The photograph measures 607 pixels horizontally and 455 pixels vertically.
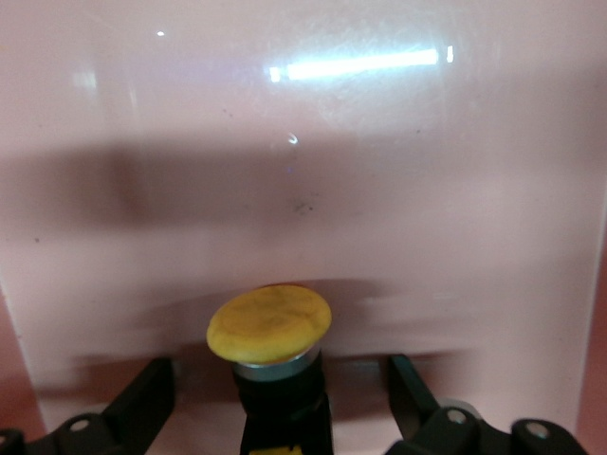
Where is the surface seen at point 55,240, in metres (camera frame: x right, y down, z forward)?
(-0.088, 0.004, 0.128)

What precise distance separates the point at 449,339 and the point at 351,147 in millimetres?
81

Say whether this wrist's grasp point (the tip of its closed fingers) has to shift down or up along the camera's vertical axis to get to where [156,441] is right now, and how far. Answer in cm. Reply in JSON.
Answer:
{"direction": "down", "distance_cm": 3.0}

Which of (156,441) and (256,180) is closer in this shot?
(256,180)

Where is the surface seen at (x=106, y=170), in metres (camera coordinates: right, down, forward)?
(-0.066, -0.020, 0.121)

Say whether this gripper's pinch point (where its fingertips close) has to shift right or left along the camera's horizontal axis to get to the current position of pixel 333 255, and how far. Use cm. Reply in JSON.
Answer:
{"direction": "right", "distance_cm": 2.0}

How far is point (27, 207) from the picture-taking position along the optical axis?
12.5 centimetres

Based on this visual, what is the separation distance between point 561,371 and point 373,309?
0.08 metres

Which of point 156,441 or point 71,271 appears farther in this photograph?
point 156,441

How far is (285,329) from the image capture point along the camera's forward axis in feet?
0.37

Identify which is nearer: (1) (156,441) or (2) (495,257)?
(2) (495,257)

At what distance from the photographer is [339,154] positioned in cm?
11.9

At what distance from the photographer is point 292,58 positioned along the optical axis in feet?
0.36

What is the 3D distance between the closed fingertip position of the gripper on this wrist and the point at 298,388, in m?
0.04

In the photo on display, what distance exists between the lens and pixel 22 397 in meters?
0.14

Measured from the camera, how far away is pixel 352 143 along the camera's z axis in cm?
11.8

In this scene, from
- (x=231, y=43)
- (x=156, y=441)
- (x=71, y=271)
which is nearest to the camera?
(x=231, y=43)

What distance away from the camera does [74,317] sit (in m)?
0.14

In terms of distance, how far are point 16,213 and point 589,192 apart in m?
0.20

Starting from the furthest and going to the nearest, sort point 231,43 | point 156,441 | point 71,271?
point 156,441 > point 71,271 > point 231,43

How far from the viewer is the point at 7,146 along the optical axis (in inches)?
4.71

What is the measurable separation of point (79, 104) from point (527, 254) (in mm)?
158

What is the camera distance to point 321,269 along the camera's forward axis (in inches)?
5.12

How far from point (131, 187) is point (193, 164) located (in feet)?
0.07

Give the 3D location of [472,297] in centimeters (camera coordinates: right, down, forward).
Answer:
(6.0, 2.5, 13.2)

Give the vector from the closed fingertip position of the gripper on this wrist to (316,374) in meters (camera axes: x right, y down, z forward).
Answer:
(0.014, -0.010, -0.038)

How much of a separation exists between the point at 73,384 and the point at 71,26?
5.11 inches
